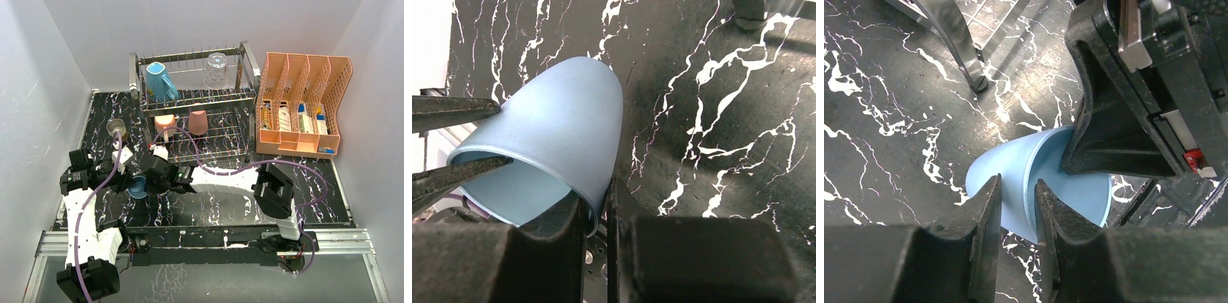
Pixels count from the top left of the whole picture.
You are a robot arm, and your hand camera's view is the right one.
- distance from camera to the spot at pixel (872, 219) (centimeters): 28
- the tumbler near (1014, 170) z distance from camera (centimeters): 14
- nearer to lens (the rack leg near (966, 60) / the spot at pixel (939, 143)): rack leg near (966, 60)
